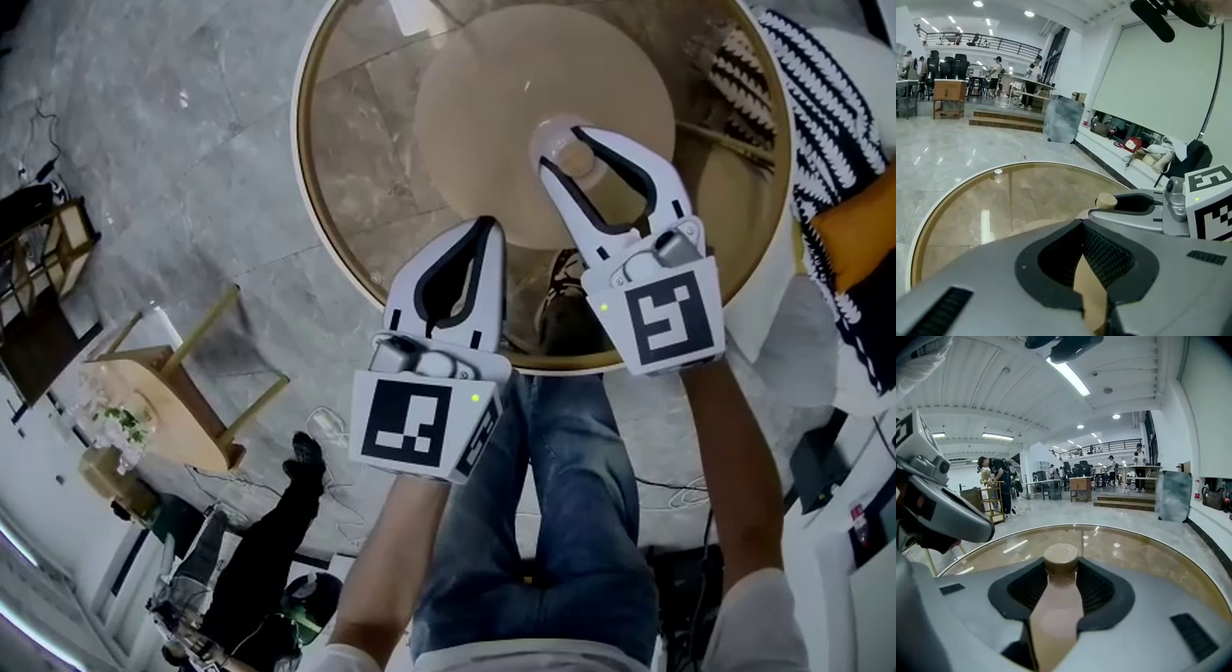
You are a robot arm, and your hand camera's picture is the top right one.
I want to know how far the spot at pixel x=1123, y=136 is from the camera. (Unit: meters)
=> 1.687m
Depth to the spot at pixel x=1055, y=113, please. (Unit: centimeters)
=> 178.4cm
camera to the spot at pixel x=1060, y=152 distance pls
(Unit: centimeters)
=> 171.3cm
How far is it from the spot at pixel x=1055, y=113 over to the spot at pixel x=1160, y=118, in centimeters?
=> 149.1cm
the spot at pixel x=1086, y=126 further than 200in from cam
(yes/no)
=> no
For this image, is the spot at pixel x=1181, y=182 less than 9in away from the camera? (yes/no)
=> yes
